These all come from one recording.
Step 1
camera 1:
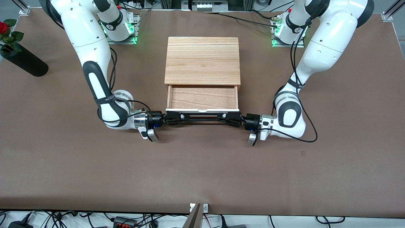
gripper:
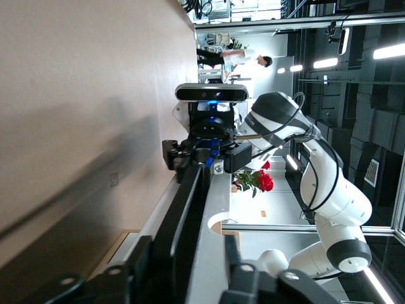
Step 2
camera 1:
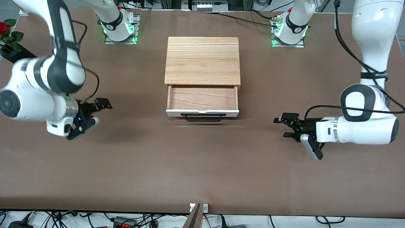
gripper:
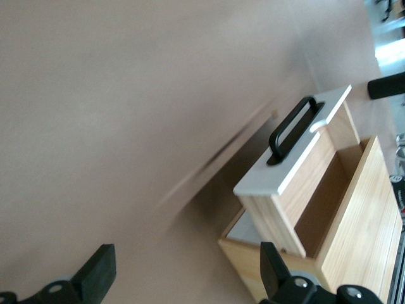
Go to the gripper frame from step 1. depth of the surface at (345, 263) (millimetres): 585
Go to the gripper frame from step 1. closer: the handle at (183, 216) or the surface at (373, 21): handle at (183, 216)
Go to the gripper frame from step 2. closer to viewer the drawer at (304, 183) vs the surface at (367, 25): drawer at (304, 183)
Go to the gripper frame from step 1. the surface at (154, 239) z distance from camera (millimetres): 148
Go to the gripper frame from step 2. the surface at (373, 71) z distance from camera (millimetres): 1202
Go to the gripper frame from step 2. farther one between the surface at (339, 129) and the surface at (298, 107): surface at (339, 129)
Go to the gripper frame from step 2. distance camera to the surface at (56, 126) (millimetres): 318
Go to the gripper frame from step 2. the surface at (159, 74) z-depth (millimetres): 422
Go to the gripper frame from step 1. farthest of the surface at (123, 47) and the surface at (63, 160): surface at (123, 47)
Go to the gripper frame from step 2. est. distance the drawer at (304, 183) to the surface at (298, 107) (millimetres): 140
